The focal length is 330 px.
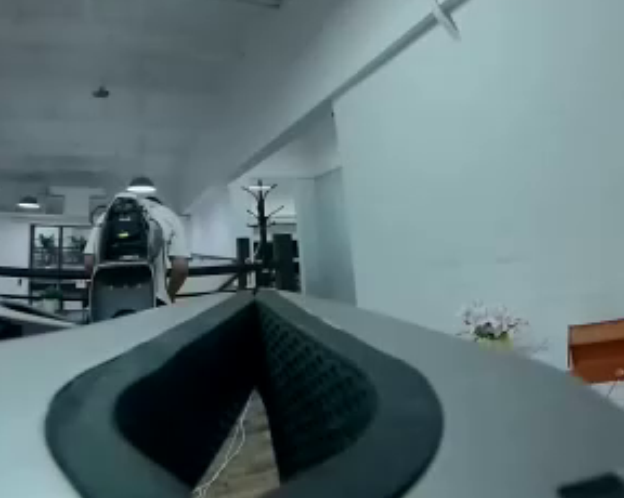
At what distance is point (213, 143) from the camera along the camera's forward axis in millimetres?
4888

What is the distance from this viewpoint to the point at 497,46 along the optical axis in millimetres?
1069

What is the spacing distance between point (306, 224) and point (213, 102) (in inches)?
95.18

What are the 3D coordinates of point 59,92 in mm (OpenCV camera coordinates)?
(-3582, -1987, 3379)

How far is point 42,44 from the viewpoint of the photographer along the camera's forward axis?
2.409 m

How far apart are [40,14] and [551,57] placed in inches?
163.96

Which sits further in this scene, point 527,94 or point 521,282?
point 521,282

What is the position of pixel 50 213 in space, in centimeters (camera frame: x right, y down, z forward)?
(-476.5, -33.0, 495.7)

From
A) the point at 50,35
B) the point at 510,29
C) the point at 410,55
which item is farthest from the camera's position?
the point at 50,35

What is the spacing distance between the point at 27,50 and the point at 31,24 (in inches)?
19.39

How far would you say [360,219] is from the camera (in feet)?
6.715

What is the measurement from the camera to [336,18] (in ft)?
5.965

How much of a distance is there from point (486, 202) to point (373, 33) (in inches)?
43.49

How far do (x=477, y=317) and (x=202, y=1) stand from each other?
3.319 meters

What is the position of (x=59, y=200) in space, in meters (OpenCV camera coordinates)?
(-4.664, -0.599, 5.028)

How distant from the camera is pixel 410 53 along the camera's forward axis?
1459 millimetres

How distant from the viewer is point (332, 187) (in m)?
4.974

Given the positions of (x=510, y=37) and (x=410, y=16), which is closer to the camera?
(x=510, y=37)

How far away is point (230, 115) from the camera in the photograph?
417.2 cm

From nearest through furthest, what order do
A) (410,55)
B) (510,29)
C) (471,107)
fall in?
1. (510,29)
2. (471,107)
3. (410,55)

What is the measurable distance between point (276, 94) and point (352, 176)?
1.346 metres

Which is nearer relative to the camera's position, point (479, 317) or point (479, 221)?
point (479, 317)

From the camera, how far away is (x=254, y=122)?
332.7cm
